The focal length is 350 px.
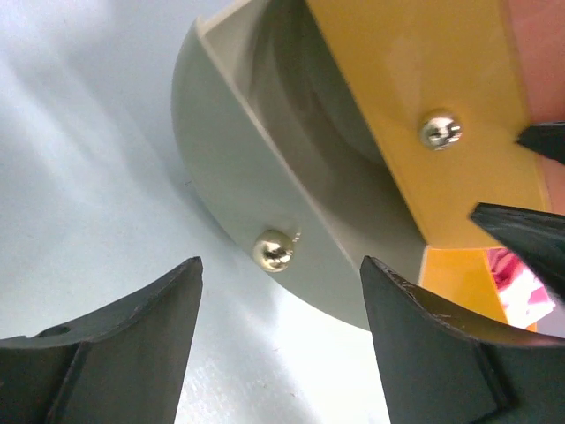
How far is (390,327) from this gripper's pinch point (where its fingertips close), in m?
0.057

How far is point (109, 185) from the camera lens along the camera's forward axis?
0.588 ft

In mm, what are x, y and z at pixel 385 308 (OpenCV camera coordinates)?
(33, 31, 113)

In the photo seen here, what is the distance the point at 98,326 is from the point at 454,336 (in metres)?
0.076

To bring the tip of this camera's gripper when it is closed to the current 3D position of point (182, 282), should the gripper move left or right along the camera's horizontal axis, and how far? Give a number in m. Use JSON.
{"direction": "left", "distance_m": 0.034}

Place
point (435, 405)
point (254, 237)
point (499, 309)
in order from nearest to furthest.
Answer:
point (435, 405)
point (254, 237)
point (499, 309)

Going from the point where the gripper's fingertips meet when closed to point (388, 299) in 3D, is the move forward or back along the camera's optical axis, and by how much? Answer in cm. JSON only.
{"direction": "back", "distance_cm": 4.0}

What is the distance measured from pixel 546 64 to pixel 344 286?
0.149 meters

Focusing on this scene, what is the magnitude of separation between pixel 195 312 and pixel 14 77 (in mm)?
133

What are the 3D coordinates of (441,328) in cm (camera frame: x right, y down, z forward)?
(3.4, 2.5, 7.4)

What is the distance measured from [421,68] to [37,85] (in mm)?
190

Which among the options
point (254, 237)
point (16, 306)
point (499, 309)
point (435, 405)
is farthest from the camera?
point (499, 309)

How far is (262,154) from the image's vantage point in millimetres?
154

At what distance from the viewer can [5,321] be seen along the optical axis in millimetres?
142

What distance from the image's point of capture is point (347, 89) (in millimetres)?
214

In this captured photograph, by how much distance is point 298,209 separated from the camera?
0.171m

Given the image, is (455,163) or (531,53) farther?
(455,163)

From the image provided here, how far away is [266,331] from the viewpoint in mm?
252

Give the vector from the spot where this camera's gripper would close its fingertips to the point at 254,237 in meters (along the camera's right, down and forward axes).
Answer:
(-0.016, -0.005, 0.050)

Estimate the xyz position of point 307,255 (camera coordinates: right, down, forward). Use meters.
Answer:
(0.012, 0.023, 0.195)

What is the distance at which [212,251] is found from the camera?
0.223 m

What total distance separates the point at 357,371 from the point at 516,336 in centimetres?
30.4

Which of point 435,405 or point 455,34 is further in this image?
point 455,34

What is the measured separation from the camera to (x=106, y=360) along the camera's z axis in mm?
70

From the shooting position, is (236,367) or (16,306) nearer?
(16,306)

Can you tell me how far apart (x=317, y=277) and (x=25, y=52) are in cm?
18.6

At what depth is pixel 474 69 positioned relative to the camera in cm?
17.1
